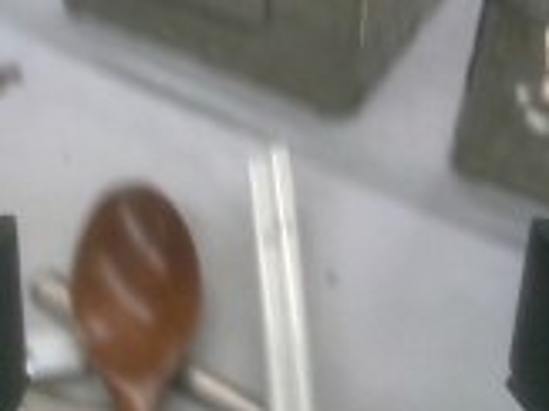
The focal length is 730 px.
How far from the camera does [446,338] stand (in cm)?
23.1

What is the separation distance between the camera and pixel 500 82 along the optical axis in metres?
0.23

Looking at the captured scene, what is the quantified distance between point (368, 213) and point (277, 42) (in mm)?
71

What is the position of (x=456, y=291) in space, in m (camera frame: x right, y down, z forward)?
(0.057, 0.027, 0.240)

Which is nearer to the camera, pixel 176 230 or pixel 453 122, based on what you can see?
pixel 176 230

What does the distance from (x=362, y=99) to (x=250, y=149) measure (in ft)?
0.15

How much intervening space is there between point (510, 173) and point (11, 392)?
20.2cm

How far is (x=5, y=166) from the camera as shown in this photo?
278mm

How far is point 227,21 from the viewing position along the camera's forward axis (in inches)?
10.88

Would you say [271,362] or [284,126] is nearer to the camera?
[271,362]

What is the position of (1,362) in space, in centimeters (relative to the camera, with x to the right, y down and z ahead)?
(-3.3, 1.9, 8.6)

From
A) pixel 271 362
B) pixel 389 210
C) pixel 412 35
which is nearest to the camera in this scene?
pixel 271 362

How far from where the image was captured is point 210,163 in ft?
0.91

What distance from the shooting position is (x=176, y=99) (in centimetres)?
29.7

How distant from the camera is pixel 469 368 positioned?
22.4 centimetres

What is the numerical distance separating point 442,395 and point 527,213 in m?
0.07

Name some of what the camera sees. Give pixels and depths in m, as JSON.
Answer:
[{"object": "brown spoon", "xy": [136, 294], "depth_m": 0.216}]

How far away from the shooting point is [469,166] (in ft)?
0.86
